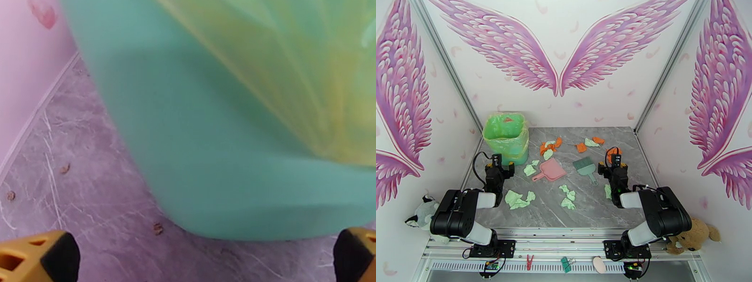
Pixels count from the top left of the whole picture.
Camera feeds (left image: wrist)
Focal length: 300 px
Pointing the TCP at the bin at column 238, row 150 means moving it in the image up.
